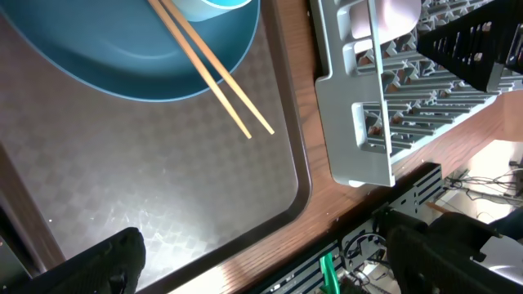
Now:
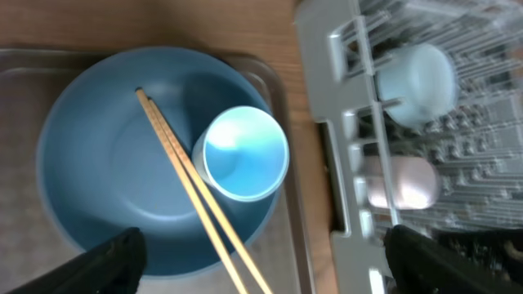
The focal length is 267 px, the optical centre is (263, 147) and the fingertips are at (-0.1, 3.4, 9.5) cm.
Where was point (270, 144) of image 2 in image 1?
out of view
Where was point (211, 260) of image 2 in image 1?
[197, 88]
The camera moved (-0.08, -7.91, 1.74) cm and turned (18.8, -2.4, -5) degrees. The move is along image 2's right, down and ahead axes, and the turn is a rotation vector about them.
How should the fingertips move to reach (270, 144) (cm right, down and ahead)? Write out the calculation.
Match in image 1: out of view, so can't triangulate
Depth by eye ~ 24.7 cm
Right of the camera = (x - centre x) * depth / focal length = (270 - 263) * 24.7 / 267 = 0.6 cm
Down from the camera = (y - centre y) * depth / focal length = (144 - 147) * 24.7 / 267 = -0.3 cm
From the fingertips = (right, down, depth) - fingertips = (0.6, -0.3, 24.7) - (-0.1, 3.4, 9.5) = (0.7, -3.7, 15.2) cm
If I closed now, would that point be between the fingertips? no
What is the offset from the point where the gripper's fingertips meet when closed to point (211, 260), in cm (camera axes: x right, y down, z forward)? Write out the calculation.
Match in image 1: (197, 88)
Lens distortion: small
Corrected for the turn = (197, 88) rotated by (-18.8, 2.4, 5) degrees = (211, 172)
Disparity in y = 172 - 260 = -88 px
Pixels from centre = 172 - 147 = 25 px
Depth = (focal length * move down - pixels from centre * move ahead) / disparity = (267 * (-7.91) - 25 * 1.74) / (-88) = (-2111.97 - 43.5) / (-88) = -2155.47 / (-88) = 24.5 cm
Right of the camera = (x - centre x) * depth / focal length = (211 - 263) * 24.5 / 267 = -4.8 cm
Down from the camera = (y - centre y) * depth / focal length = (260 - 147) * 24.5 / 267 = 10.4 cm
From the fingertips = (right, down, depth) - fingertips = (-4.8, 10.4, 24.5) - (-0.1, 3.4, 9.5) = (-4.7, 7.0, 15.0) cm
If I closed now, would that point be between the fingertips? no
